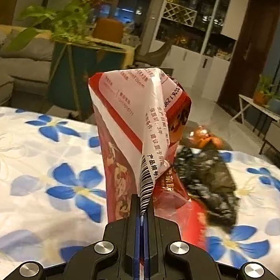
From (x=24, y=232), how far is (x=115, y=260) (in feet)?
0.499

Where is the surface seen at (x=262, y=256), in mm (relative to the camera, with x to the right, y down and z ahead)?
(147, 139, 233)

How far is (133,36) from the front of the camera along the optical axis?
10.471 feet

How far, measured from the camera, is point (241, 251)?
0.241 metres

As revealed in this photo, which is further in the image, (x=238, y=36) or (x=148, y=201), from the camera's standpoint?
(x=238, y=36)

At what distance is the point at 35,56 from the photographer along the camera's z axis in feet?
5.389

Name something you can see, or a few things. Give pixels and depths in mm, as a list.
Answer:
- red-and-white snack bag (135,136): 132 mm
- crumpled black bag (207,178): 313 mm

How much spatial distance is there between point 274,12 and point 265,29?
0.341 metres

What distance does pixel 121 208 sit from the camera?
0.434ft

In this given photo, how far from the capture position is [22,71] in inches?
52.97

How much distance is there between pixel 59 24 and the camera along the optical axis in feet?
1.556

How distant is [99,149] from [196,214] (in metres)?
0.209

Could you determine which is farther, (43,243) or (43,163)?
(43,163)

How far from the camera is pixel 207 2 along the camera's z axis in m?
4.098

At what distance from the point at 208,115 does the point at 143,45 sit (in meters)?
2.189

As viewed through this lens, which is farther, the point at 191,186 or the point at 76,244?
the point at 191,186

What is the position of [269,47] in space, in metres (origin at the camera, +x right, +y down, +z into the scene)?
(1.868, -1.354, 2.901)

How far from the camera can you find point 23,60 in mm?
1521
